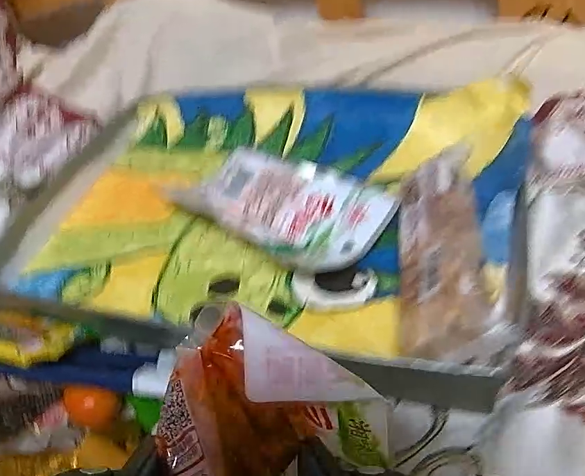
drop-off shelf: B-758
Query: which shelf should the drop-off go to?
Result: shelf B-758
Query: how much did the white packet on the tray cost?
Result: can't tell from the photo
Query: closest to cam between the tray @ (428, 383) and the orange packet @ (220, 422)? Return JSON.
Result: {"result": "orange packet"}
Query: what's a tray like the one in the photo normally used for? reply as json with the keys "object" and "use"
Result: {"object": "tray", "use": "carrying or holding items"}
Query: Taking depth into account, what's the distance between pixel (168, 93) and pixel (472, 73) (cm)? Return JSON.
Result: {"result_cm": 27.9}
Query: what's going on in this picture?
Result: a shiny reddish-orange packet is up close in front of a colourful cartoon tray with two other packets on it, with patterned fabric around and some clutter below.
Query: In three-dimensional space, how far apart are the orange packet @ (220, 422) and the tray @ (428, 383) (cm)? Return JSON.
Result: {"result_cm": 11.7}
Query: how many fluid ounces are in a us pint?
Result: 16 fluid ounces
